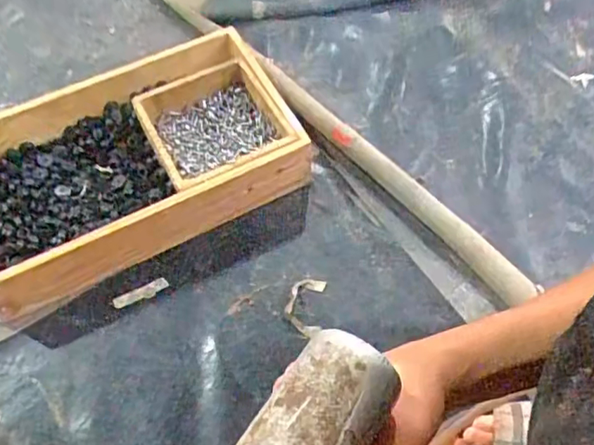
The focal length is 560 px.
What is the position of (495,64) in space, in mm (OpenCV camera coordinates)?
(276, -219, 787)

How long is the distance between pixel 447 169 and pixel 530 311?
0.354 metres

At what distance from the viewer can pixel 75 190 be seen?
24.83 inches

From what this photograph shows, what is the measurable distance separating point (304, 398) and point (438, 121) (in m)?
0.569

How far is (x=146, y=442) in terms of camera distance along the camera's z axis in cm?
52.8

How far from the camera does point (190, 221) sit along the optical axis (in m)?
0.628

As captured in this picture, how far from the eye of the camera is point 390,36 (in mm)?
768

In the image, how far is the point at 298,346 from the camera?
577 millimetres

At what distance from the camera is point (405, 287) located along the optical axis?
61.2cm

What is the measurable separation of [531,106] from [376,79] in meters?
0.207

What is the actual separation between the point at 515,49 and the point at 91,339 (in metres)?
0.679

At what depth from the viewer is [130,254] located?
0.612 metres

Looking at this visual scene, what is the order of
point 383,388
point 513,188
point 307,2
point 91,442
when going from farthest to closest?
1. point 307,2
2. point 513,188
3. point 91,442
4. point 383,388

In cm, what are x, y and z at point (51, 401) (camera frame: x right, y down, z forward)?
(-24.2, 17.7, 54.6)

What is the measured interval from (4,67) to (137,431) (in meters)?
0.499

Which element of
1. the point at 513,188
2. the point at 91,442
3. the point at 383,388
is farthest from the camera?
the point at 513,188

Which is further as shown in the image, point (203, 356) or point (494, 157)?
point (494, 157)

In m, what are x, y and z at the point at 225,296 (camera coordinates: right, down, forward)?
(-0.077, 0.080, 0.600)

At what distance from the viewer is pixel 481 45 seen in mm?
802

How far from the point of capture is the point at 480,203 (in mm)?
669

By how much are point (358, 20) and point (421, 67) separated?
107mm

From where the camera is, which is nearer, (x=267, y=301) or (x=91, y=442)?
(x=91, y=442)

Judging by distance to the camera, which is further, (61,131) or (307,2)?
(307,2)
